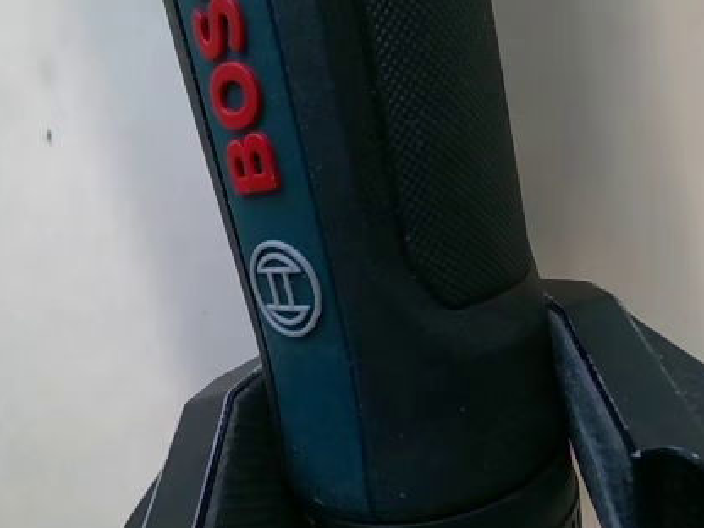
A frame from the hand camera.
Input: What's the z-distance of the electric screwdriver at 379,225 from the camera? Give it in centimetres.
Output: 6.5cm
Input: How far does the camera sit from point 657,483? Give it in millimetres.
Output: 59mm
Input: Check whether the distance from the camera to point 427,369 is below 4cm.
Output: No
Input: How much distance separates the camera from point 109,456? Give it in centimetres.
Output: 14.2cm
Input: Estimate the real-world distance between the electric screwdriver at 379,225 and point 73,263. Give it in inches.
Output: 3.7in
